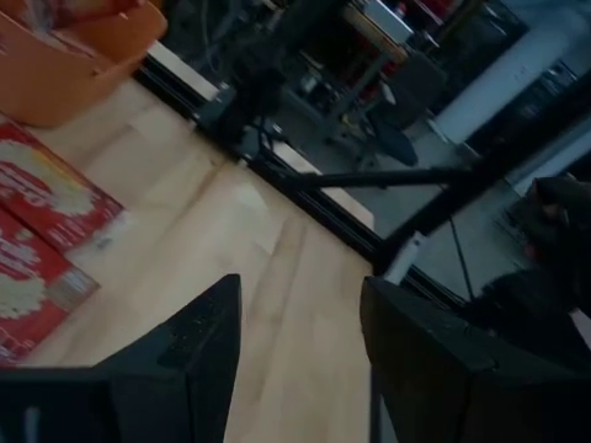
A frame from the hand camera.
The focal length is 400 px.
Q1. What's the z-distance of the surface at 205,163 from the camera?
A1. I'd estimate 24.8 inches.

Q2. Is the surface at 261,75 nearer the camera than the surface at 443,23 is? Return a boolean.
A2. true

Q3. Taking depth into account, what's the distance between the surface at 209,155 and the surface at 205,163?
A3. Close to 1.1 inches.

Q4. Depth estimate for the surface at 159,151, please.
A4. The depth is 22.5 inches.

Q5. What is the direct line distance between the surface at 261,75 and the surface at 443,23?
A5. Straight line: 159.2 inches.

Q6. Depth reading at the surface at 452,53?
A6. Looks like 194.0 inches.

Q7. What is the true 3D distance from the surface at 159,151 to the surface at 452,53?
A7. They're about 204.6 inches apart.

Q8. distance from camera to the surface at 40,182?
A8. Somewhere near 15.3 inches.

